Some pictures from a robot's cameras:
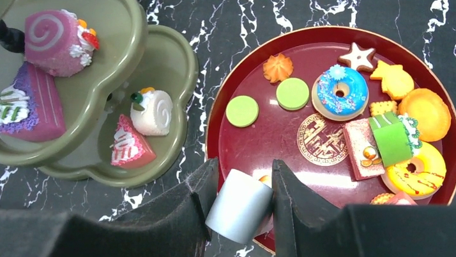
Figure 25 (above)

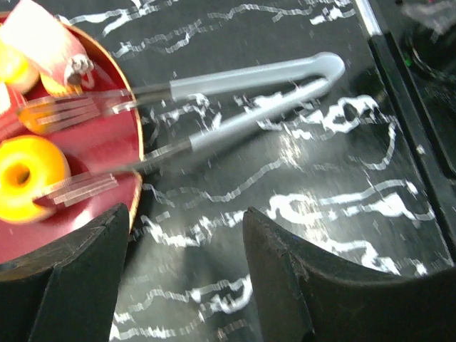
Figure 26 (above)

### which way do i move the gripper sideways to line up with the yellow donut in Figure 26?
Left.

